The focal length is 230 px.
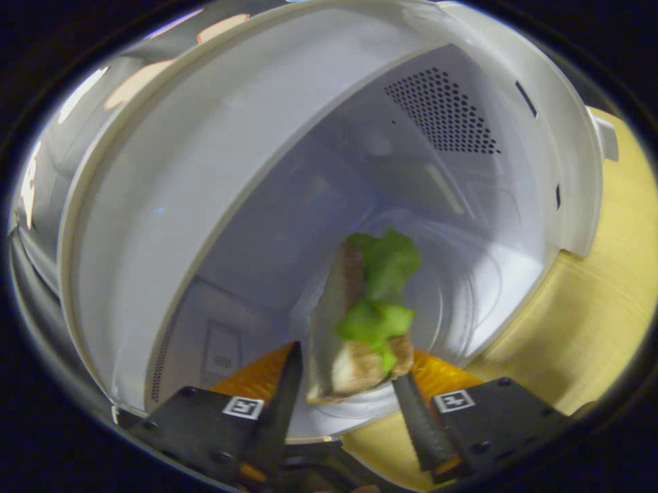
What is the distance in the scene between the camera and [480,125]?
0.237ft

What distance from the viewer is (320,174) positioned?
25.8cm

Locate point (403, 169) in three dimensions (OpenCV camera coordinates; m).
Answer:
(0.067, -0.081, 0.180)

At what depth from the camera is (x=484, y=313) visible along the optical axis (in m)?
0.122

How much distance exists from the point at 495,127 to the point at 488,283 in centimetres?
12.7

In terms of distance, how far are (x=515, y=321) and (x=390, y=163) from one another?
203 mm

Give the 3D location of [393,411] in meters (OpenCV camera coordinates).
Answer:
(0.049, 0.150, 0.119)

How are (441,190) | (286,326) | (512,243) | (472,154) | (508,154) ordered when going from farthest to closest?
1. (286,326)
2. (441,190)
3. (512,243)
4. (472,154)
5. (508,154)

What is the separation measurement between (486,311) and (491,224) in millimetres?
79

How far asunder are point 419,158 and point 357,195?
13.6 cm

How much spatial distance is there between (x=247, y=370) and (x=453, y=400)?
96mm

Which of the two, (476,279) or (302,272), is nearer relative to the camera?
(476,279)

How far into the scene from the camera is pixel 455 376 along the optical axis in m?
0.071

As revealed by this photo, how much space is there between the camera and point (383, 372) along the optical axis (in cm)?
7.9

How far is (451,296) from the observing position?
0.488ft

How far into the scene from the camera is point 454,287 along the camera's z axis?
151 mm

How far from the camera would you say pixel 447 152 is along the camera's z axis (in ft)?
0.378

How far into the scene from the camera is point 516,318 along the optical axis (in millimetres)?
127

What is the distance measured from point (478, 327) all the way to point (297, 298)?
21.6cm

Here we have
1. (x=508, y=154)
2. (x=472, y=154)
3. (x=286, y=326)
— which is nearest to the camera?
(x=508, y=154)

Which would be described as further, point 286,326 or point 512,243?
point 286,326

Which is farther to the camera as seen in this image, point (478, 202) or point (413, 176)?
point (413, 176)

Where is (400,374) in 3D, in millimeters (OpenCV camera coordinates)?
(34, 70, 83)
